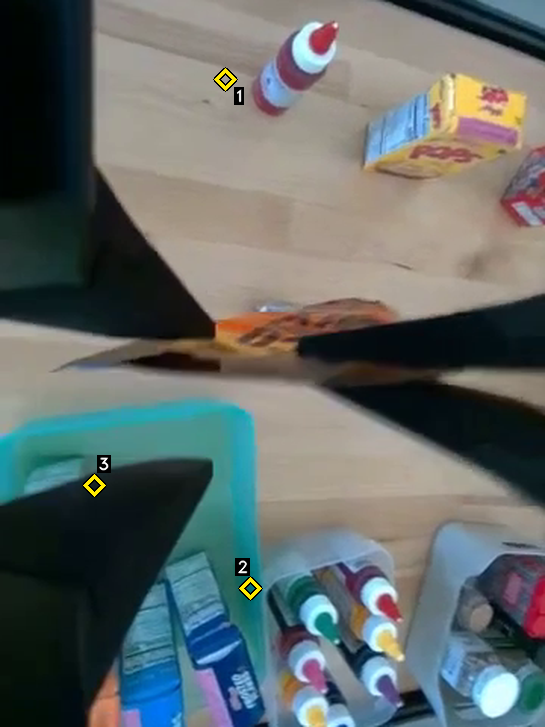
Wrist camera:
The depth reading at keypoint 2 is 432 mm.
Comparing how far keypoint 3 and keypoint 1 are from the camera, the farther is keypoint 1.
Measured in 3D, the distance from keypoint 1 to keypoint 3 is 404 mm.
